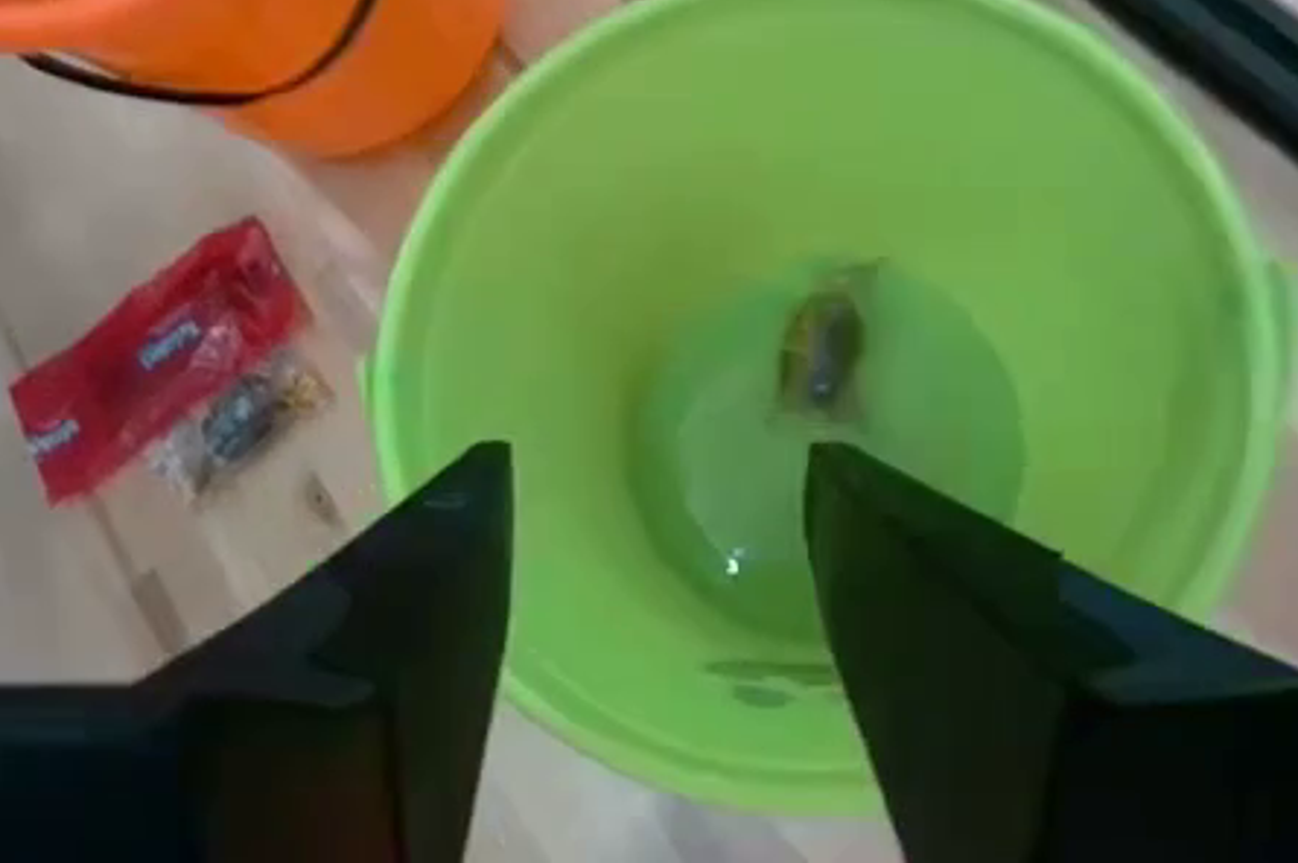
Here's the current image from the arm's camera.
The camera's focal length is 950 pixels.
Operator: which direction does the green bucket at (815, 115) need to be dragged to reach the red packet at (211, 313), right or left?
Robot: Left
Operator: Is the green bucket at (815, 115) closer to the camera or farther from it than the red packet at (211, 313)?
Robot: Closer
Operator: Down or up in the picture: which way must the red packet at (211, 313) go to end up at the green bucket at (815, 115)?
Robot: Up
